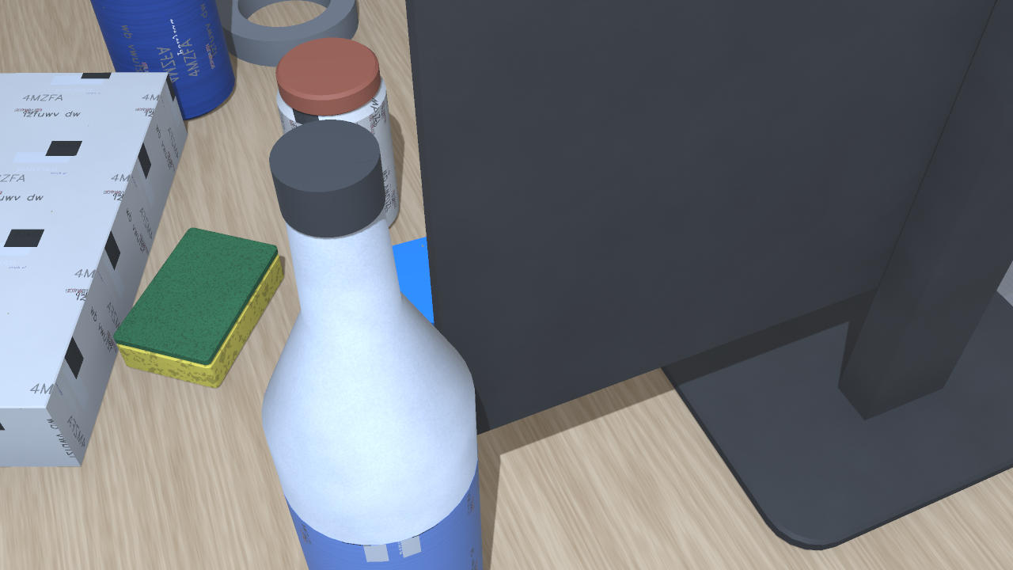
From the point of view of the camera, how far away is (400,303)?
1.040ft

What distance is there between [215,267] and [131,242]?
0.062 m

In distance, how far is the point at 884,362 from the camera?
52.9 cm

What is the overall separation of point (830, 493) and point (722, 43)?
28.6 centimetres

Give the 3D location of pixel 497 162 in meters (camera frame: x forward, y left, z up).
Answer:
(0.341, 0.003, 0.042)

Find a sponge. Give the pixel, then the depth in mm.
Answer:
(200, 307), 595 mm

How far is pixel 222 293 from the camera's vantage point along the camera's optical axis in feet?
1.976

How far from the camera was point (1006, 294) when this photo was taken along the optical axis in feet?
2.998

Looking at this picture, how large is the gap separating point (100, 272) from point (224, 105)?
0.747 feet

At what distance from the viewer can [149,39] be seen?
0.694 metres

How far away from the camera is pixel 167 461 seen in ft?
1.831

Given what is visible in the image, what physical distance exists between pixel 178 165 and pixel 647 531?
0.425 metres

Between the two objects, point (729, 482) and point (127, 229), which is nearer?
point (729, 482)

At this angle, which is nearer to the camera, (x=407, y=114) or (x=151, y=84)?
(x=151, y=84)

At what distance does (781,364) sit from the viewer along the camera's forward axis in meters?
0.589

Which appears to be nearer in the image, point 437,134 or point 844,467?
point 437,134

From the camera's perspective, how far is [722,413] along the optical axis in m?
0.566

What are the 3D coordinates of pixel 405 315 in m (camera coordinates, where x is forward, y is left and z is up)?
(0.322, 0.032, -0.010)
